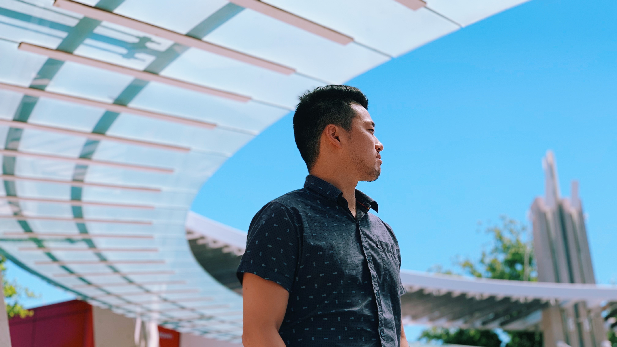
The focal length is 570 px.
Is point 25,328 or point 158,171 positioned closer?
point 158,171

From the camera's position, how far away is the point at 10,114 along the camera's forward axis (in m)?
7.30

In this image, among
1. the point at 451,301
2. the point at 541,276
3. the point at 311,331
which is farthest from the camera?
the point at 541,276

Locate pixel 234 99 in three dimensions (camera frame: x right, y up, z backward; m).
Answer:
(-0.95, 0.94, -7.21)

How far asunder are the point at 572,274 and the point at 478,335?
10052 mm

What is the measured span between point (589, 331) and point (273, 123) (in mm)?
17287

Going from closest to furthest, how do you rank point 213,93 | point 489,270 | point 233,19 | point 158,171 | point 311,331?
point 311,331, point 233,19, point 213,93, point 158,171, point 489,270

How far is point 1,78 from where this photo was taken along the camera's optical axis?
6480mm

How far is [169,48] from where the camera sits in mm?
6148

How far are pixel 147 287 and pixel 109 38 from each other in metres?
10.9

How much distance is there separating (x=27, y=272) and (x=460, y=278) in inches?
533

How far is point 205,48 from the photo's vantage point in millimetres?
6035

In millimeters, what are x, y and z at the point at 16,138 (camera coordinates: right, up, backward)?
(-4089, 493, -7926)

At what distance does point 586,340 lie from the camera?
20125mm

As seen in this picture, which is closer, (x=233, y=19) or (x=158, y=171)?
(x=233, y=19)

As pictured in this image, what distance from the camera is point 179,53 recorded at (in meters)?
6.24

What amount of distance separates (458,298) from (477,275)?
61.6 ft

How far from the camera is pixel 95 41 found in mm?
5902

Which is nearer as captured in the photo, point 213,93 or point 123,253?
point 213,93

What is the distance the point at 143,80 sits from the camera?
22.2ft

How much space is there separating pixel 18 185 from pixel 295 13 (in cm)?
627

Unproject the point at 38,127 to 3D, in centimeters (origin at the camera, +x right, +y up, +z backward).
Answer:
(-362, 61, -757)

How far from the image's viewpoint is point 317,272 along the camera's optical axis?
5.18 ft
